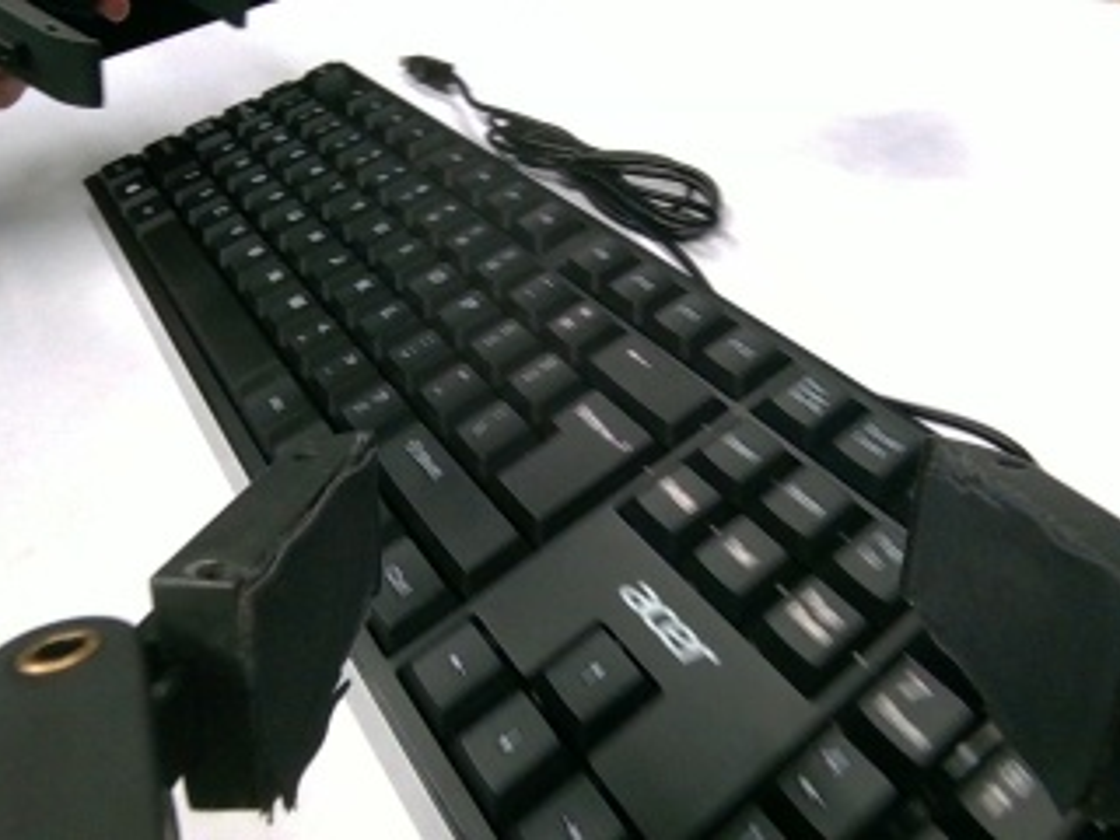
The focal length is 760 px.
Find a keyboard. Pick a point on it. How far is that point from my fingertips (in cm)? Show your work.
Where the fingertips would meet: at (626, 464), depth ≈ 11.2 cm
Keyboard: at (652, 666), depth ≈ 14.5 cm
Ahead = object depth - fingertip depth = 14.5 - 11.2 = 3.3 cm
Right of the fingertips ≈ 0.8 cm
Down from the fingertips ≈ 4.0 cm
Distance = sqrt(ahead^2 + right^2 + down^2) = sqrt(3.3^2 + 0.8^2 + 4.0^2) = 5.2 cm
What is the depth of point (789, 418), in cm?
17.4
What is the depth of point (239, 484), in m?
0.214
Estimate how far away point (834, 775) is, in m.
0.126
